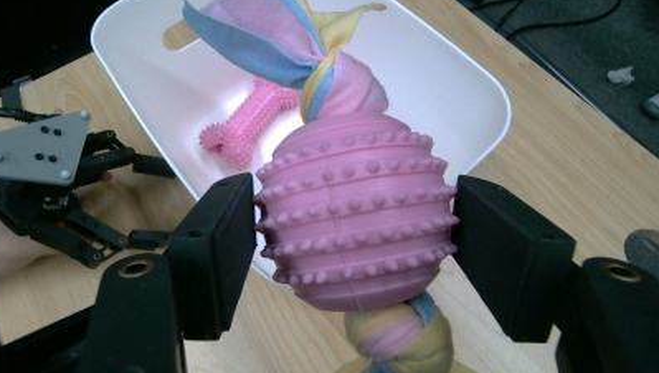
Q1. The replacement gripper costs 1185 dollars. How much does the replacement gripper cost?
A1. The replacement gripper costs 1185 dollars.

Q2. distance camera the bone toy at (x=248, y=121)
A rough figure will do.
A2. 349 mm.

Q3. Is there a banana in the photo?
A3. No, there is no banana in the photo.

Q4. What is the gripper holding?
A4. The gripper is holding a pink studded ball toy with knotted fabric at its ends.

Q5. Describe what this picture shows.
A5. A black gripper holds a pink studded ball with knotted pastel fabric above a wooden table, where a white bin contains a pink bone-shaped toy.

